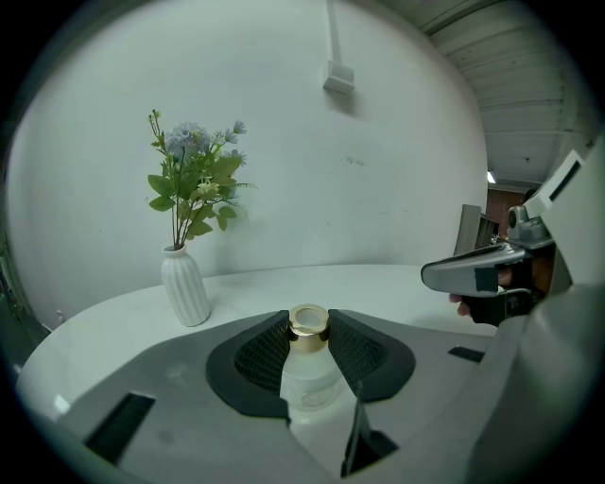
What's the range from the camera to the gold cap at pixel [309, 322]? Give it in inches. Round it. approximately 4 in
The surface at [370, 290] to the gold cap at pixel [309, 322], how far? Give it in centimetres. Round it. approximately 25 cm
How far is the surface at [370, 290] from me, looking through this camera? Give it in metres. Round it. approximately 0.29 m
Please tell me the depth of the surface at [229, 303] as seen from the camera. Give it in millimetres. approximately 234 mm
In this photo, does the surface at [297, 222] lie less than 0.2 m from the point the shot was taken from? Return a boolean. false
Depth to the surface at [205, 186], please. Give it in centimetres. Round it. approximately 13 cm
